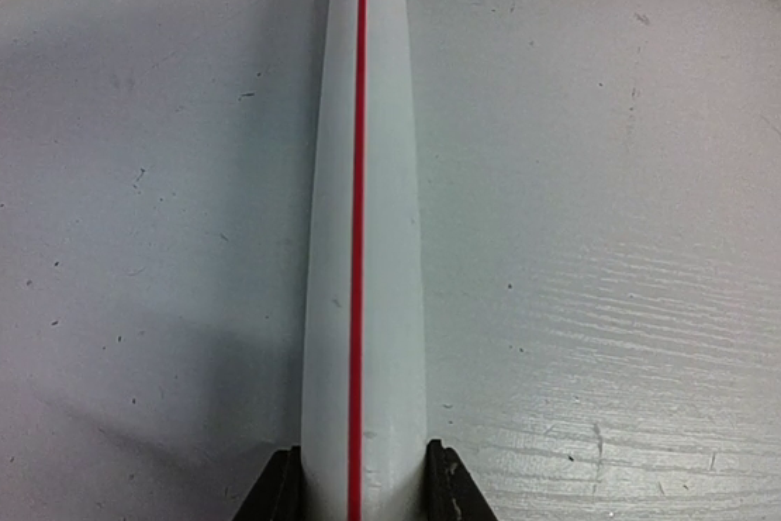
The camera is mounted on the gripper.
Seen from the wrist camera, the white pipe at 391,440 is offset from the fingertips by 0.4 cm to the right.
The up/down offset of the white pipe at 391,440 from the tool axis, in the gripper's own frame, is 1.0 cm up.
